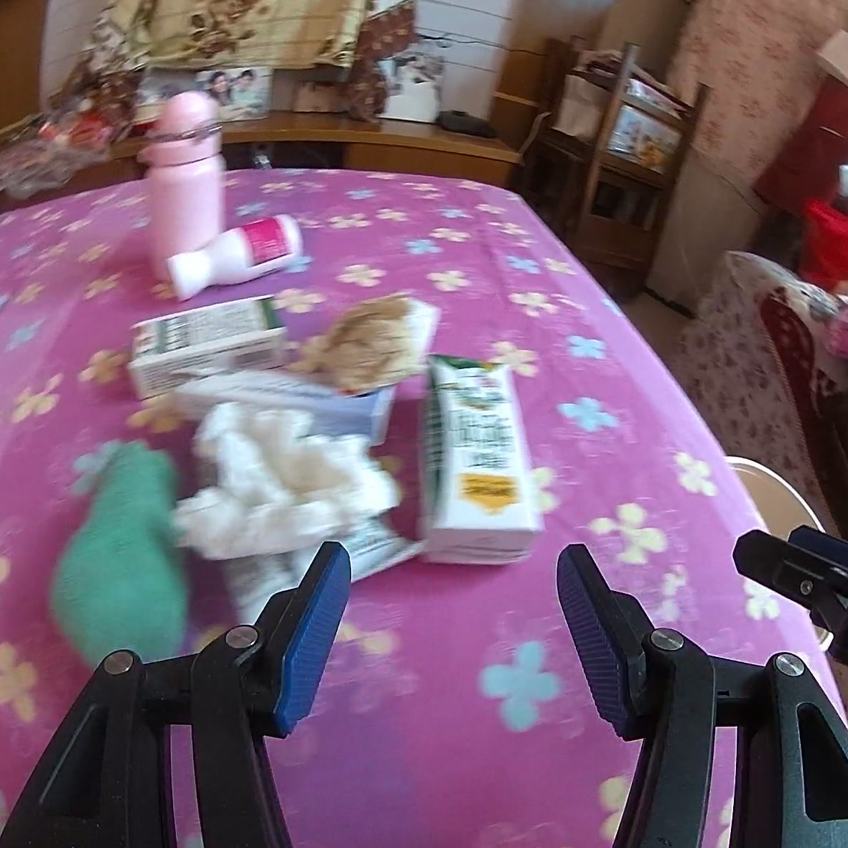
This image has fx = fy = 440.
What's the carton at (480, 515)'s width? Answer in a sentence. -> To fit around the carton at (480, 515), the fingers should spread 2 inches.
Depth to the carton at (480, 515), please. Answer in a sentence. -> The carton at (480, 515) appears at a camera distance of 7 inches.
Estimate how far from the lens the green-and-white box at (225, 336) is. Answer in a sentence. -> The camera's distance to the green-and-white box at (225, 336) comes out to 10 inches.
